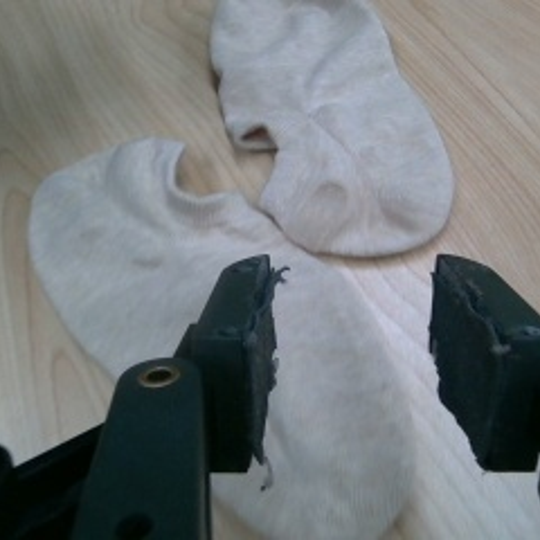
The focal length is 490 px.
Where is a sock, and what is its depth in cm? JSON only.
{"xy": [320, 100], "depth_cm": 22.8}
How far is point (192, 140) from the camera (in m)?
0.224
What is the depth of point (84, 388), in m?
0.171
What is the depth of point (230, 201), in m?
0.191
